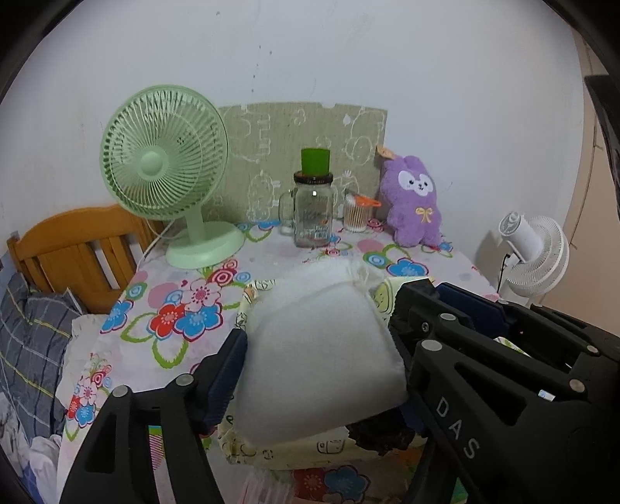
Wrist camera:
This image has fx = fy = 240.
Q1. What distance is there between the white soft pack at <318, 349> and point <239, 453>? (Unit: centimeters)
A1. 8.4 cm

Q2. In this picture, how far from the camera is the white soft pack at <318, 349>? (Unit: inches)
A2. 3.5 in

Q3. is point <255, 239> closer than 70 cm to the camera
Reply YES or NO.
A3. YES

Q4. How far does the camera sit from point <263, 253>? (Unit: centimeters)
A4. 45.1 cm

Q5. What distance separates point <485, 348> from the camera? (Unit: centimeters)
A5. 6.1 cm

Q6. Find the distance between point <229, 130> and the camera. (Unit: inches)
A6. 17.1 in

